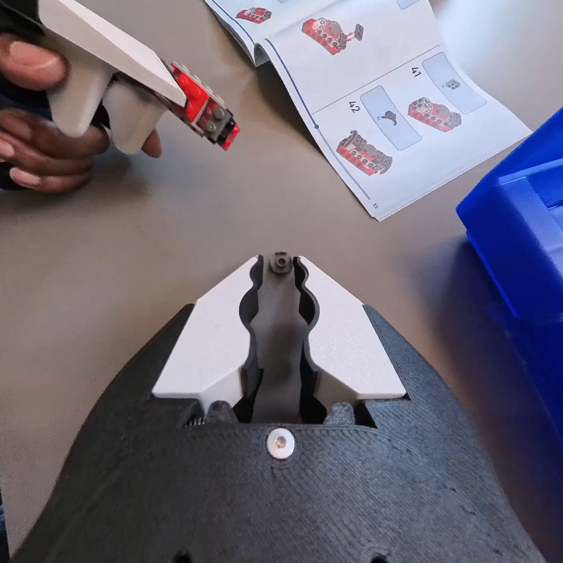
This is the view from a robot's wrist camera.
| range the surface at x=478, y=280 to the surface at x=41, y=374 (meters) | 0.29 |
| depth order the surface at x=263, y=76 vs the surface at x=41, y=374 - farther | surface at x=263, y=76 |
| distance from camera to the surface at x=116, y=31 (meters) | 0.11 |
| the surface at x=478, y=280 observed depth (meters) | 0.14 |
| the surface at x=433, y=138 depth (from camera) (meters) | 0.17 |
